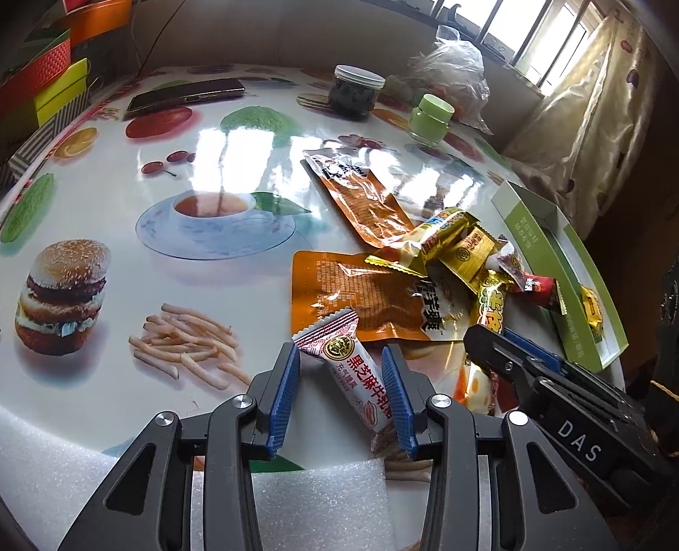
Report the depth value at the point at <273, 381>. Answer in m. 0.089 m.
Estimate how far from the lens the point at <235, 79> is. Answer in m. Depth: 0.291 m.
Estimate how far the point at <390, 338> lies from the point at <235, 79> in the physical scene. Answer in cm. That's roughly 40.2 cm.
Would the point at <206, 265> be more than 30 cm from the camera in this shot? No
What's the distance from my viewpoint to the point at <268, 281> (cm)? The camera is 14.4 cm from the point at <268, 281>.
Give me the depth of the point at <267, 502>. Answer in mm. Maybe 79 mm.
